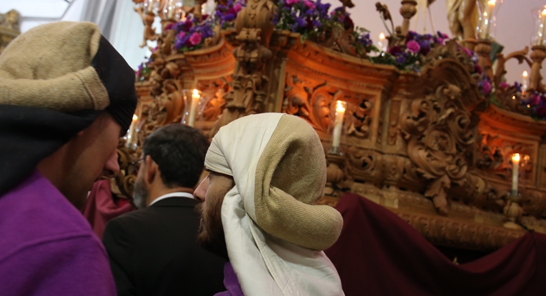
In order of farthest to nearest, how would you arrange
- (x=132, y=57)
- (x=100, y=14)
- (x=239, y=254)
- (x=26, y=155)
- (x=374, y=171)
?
(x=100, y=14) > (x=132, y=57) > (x=374, y=171) > (x=239, y=254) > (x=26, y=155)

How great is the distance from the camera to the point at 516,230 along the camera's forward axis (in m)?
4.25

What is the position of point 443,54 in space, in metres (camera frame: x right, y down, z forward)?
(1.38, -0.75, 4.31)

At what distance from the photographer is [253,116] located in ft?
4.58

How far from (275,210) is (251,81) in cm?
227

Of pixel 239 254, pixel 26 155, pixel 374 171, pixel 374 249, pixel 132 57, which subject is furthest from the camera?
pixel 132 57

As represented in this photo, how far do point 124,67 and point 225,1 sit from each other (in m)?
3.29

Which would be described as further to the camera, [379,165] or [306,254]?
[379,165]

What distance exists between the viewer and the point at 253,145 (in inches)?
51.5

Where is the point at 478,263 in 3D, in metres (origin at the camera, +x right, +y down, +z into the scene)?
(1.37, 0.76, 3.59)

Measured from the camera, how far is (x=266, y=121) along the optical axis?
4.39ft

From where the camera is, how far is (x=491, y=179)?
488 centimetres

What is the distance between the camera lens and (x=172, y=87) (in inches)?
174

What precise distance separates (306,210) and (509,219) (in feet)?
11.6

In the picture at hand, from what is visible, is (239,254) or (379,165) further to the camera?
(379,165)

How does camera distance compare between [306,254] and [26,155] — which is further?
[306,254]

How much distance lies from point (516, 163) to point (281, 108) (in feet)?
6.44

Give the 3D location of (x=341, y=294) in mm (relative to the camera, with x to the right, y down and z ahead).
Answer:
(178, 386, 1393)

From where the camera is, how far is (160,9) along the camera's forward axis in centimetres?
551

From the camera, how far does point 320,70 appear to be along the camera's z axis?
394 cm

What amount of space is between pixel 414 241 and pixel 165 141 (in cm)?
169

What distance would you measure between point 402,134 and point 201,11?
6.73ft

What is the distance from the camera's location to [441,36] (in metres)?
4.63
